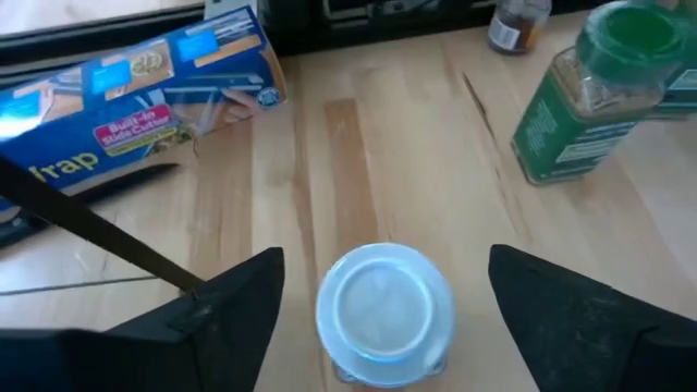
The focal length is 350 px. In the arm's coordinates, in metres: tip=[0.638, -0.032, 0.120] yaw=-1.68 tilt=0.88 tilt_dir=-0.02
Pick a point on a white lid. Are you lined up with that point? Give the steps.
White lid: pixel (383, 310)
Spot straight below the gripper: (384, 272)
Error right in the picture ≈ -0.001 m
Error up in the picture ≈ -0.013 m
Picture right, in the arm's axes = (cos(yaw), sin(yaw)) = (cos(-1.68), sin(-1.68)) = (-0.109, -0.994)
Picture up, in the arm's axes = (-sin(yaw), cos(yaw)) = (0.994, -0.109)
Move = error right * picture right + error up * picture up = -0.001 * (-0.109, -0.994) + (-0.013) * (0.994, -0.109) = (-0.013, 0.002) m
Goal = tip + move = (0.638, -0.032) + (-0.013, 0.002) = (0.625, -0.030) m
Distance to move = sqrt((-0.013)^2 + 0.002^2) = 0.013 m
Lined up (within 0.02 m)? 0.013 < 0.02, so yes
